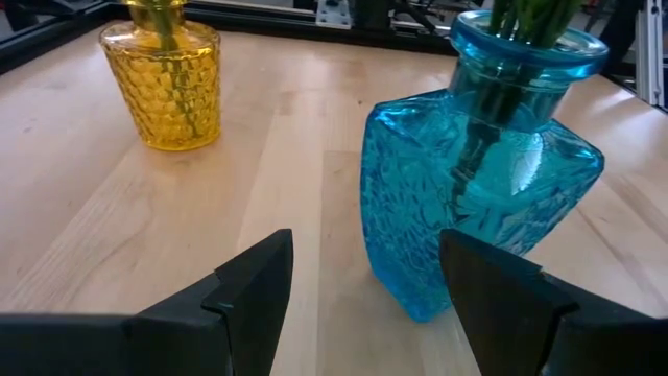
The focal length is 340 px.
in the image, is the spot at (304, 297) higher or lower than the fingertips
lower

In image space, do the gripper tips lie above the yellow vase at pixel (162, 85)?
no

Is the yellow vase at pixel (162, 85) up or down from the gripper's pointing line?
up

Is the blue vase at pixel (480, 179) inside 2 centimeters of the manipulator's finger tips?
no

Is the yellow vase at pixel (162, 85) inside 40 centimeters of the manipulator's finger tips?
yes

